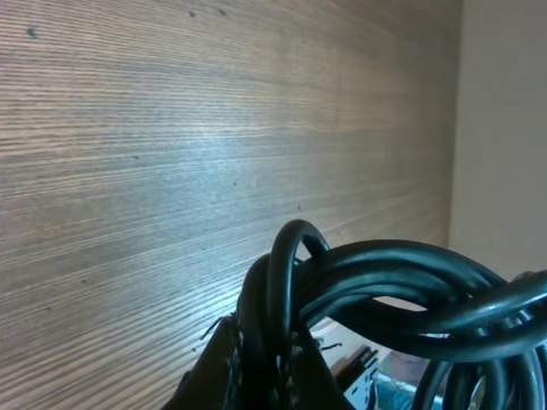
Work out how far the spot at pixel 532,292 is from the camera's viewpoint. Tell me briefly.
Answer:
Along the camera's viewing axis, the spot at pixel 532,292 is 92 millimeters out.
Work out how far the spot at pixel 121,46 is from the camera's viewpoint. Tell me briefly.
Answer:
Along the camera's viewing axis, the spot at pixel 121,46 is 248 millimeters out.
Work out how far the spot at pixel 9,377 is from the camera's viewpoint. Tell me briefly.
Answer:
Along the camera's viewing axis, the spot at pixel 9,377 is 219 millimeters out.
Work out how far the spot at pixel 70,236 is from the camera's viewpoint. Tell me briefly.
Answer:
Along the camera's viewing axis, the spot at pixel 70,236 is 236 millimeters out.
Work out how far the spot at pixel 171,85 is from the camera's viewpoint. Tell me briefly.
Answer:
Along the camera's viewing axis, the spot at pixel 171,85 is 279 millimeters out.
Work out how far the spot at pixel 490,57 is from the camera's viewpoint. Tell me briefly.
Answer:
Along the camera's viewing axis, the spot at pixel 490,57 is 734 millimeters out.
